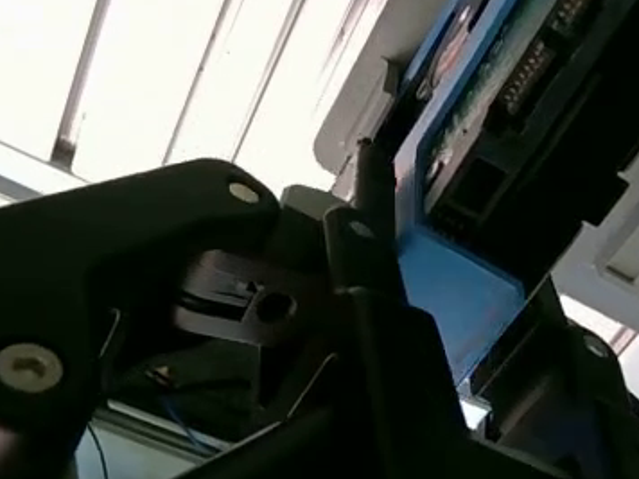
1. Give the depth of pixel <311, 282> relative to the camera. Measure in inches. Reply in plain English.
I'd say 4.2 inches.
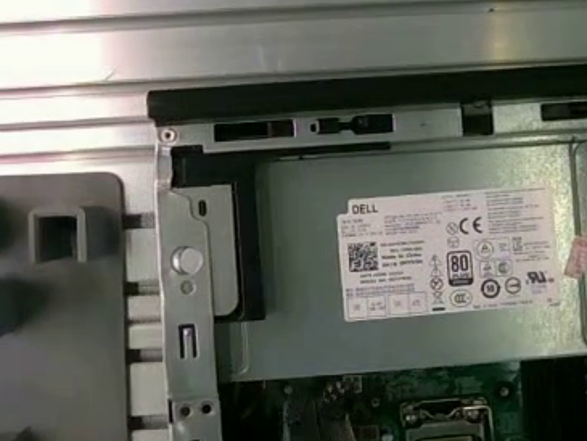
2. Give the depth of pixel <142, 308> relative to the camera. Measure in inches. Reply in plain English.
I'd say 14.9 inches.
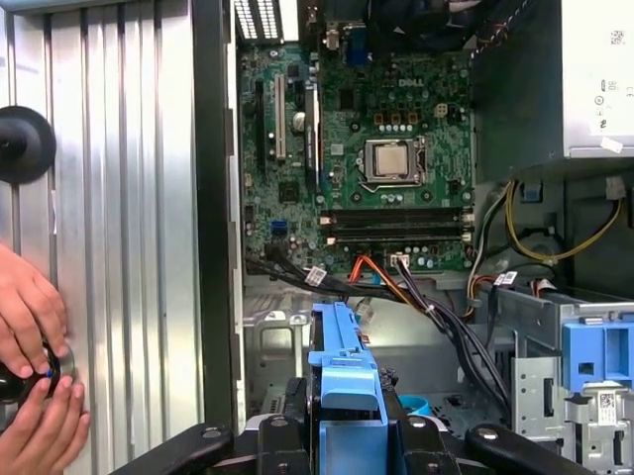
3. Give the depth of pixel <242, 145> relative to the camera. Measure in inches. Reply in plain English.
I'd say 16.2 inches.
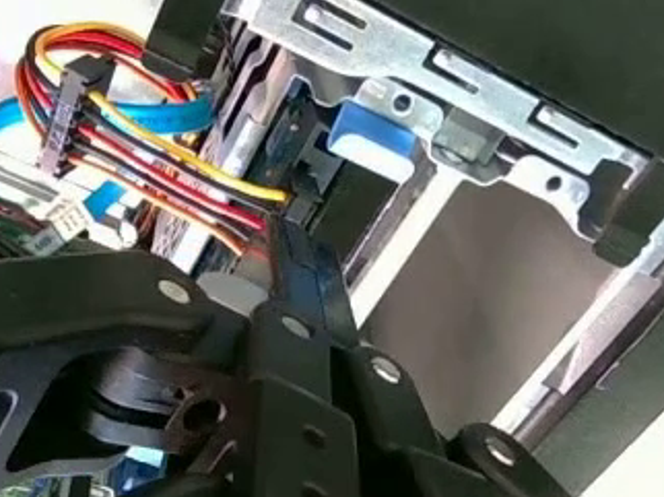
4. Give the depth of pixel <295, 34> relative to the camera. Measure in inches. Reply in plain English.
I'd say 5.5 inches.
